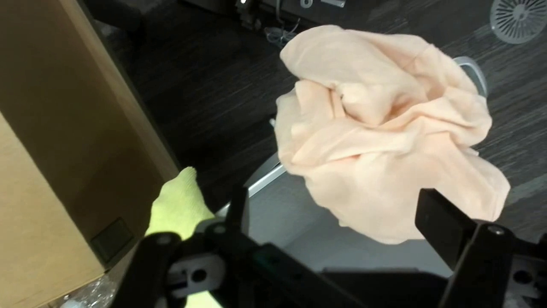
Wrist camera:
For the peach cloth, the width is 164 millimetres.
